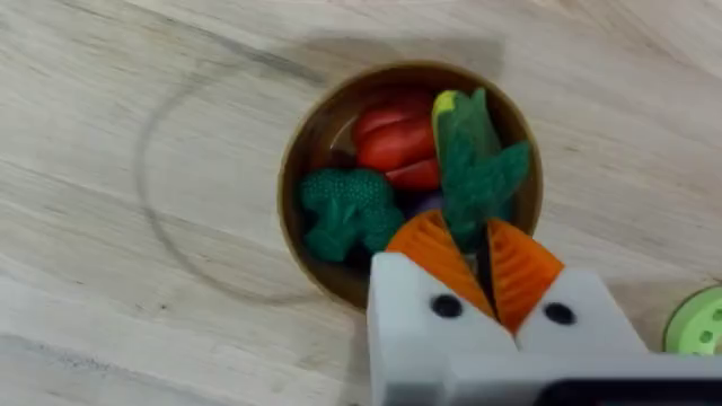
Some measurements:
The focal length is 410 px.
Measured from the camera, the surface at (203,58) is 0.293m away.
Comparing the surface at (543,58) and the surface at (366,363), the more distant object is the surface at (366,363).
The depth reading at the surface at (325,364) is 0.341m.
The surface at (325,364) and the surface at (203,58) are 0.256m apart.
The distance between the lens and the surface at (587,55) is 0.294m.
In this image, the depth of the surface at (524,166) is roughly 0.190m.
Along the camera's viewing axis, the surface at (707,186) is 0.314m out.
